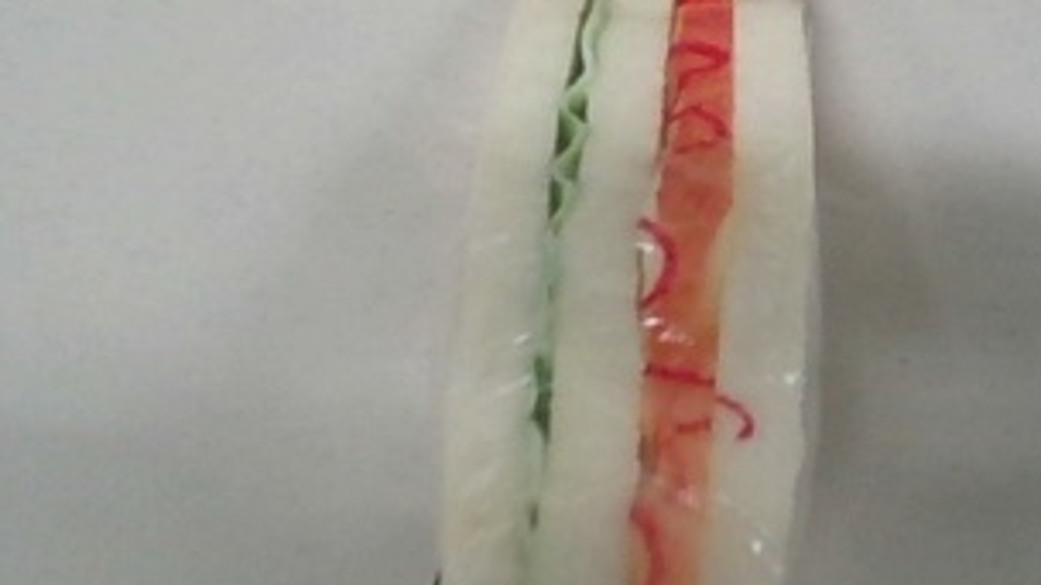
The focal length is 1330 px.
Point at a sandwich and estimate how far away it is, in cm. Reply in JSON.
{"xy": [628, 477], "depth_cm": 17.1}
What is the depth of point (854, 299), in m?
0.24
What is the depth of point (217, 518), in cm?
26.3
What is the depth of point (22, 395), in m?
0.26
